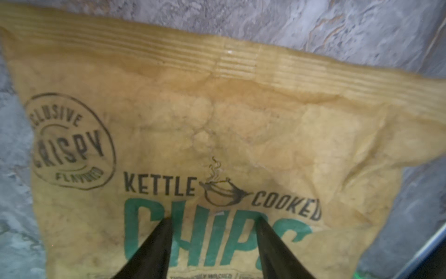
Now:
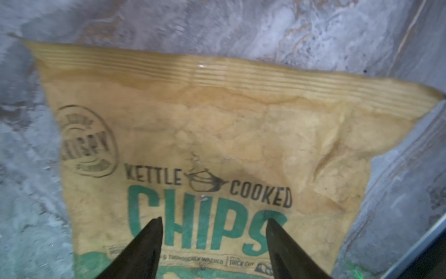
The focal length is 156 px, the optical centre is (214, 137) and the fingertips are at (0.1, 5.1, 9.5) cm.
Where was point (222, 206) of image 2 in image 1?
[240, 218]
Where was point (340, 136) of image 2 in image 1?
[378, 143]
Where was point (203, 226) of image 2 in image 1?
[215, 243]
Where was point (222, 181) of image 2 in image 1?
[245, 193]
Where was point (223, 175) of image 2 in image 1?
[247, 187]
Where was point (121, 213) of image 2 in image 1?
[115, 231]
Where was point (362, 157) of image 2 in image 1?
[396, 166]
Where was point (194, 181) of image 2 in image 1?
[211, 191]
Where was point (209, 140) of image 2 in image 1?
[236, 144]
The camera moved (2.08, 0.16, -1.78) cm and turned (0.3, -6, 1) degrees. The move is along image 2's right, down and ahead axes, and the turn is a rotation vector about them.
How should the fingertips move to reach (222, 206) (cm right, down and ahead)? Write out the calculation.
Match in image 1: (240, 218)
Lens distortion: small
Corrected for the turn = (240, 218) rotated by (-0.3, 6, -1) degrees = (259, 220)
Disparity in x = 259 − 222 = 37 px
Pixels from centre = 259 − 214 = 45 px
Depth = (focal length × move right − pixels from centre × move ahead) / disparity = (156 × 2.08 − 45 × (-1.78)) / 37 = (324.48 − (-80.1)) / 37 = 404.58 / 37 = 10.9 cm
Right of the camera ≈ 0.6 cm
Down from the camera ≈ 4.5 cm
Offset = (right, down, depth) − fingertips = (0.6, 4.5, 10.9) − (0.1, 5.1, 9.5) = (0.5, -0.6, 1.4) cm
Is that point where the fingertips would close? maybe
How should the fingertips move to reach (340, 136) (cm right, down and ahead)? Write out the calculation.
Match in image 1: (378, 143)
Lens distortion: small
Corrected for the turn = (378, 143) rotated by (-0.3, 6, -1) degrees = (417, 141)
Disparity in x = 417 − 340 = 77 px
Pixels from centre = 417 − 214 = 203 px
Depth = (focal length × move right − pixels from centre × move ahead) / disparity = (156 × 2.08 − 203 × (-1.78)) / 77 = (324.48 − (-361.34)) / 77 = 685.82 / 77 = 8.9 cm
Right of the camera = (x − centre x) × depth / focal length = (340 − 214) × 8.9 / 156 = 7.2 cm
Down from the camera = (y − centre y) × depth / focal length = (136 − 137) × 8.9 / 156 = -0.1 cm
Offset = (right, down, depth) − fingertips = (7.2, -0.1, 8.9) − (0.1, 5.1, 9.5) = (7.1, -5.2, -0.6) cm
Is that point where the fingertips would close? no
